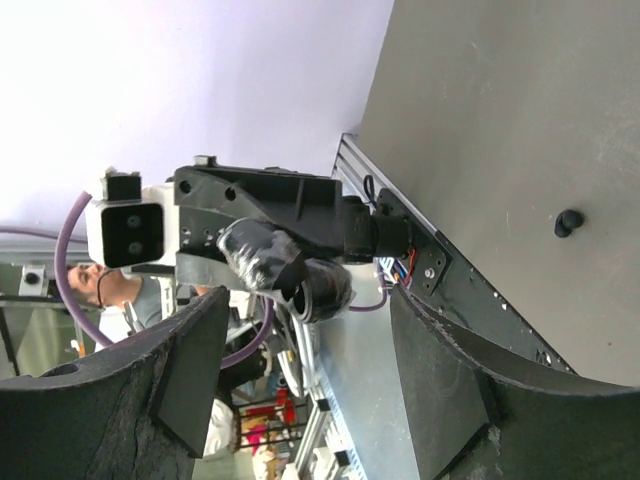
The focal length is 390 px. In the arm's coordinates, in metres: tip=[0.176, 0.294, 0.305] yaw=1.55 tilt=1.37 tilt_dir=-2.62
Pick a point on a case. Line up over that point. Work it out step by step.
Case: at (300, 275)
Going straight down, the gripper lands at: (310, 296)
Offset right in the picture: about -0.002 m
Offset up in the picture: about 0.008 m
Picture right, in the arm's axes = (cos(yaw), sin(yaw)) = (cos(1.55), sin(1.55)) = (0.021, 1.000)
Picture up, in the arm's axes = (-sin(yaw), cos(yaw)) = (-1.000, 0.021)
Move = offset right * picture right + offset up * picture up = -0.002 * (0.021, 1.000) + 0.008 * (-1.000, 0.021) = (-0.008, -0.002) m
Target = tip + move = (0.176, 0.294) + (-0.008, -0.002) = (0.168, 0.292) m
Distance to move = sqrt((-0.008)^2 + (-0.002)^2) = 0.008 m
Lined up before moving (within 0.02 m)? 0.008 < 0.02, so yes
